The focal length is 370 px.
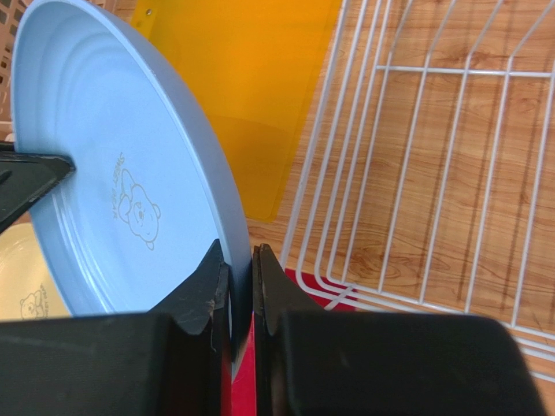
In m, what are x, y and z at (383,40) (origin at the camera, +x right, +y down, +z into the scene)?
(0.098, -0.157, 0.357)

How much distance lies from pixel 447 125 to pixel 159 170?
0.260 metres

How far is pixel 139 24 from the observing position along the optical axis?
428 millimetres

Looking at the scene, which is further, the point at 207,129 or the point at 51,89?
the point at 51,89

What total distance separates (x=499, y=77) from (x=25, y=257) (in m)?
0.534

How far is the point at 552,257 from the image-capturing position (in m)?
0.292

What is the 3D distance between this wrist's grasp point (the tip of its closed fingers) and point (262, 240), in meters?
0.212

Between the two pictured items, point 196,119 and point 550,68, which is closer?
point 196,119

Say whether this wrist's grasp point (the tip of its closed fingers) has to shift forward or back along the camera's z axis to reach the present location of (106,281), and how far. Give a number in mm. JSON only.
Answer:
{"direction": "forward", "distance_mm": 88}

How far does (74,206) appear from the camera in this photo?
24.1 cm

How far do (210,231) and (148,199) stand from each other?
0.050 metres

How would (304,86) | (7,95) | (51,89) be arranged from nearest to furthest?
1. (51,89)
2. (304,86)
3. (7,95)

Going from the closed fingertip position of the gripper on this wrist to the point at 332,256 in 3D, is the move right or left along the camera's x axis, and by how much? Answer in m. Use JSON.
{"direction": "right", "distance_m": 0.062}

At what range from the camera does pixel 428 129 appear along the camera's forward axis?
0.332m

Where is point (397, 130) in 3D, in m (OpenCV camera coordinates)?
(0.105, -0.069, 0.340)

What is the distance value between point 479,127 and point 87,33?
11.77 inches

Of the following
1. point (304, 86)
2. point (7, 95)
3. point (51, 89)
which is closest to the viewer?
point (51, 89)

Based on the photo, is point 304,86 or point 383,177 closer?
point 383,177

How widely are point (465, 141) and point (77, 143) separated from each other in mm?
296

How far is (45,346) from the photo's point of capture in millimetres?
31

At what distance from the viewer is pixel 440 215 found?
0.319 m

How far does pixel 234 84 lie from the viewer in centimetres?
39.3

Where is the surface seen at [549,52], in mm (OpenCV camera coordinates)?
(216, -124, 315)

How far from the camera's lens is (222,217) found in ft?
0.367

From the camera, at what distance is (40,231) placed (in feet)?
0.807

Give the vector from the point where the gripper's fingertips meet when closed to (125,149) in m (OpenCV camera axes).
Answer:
(-0.063, -0.046, 0.034)

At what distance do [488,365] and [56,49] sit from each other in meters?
0.211
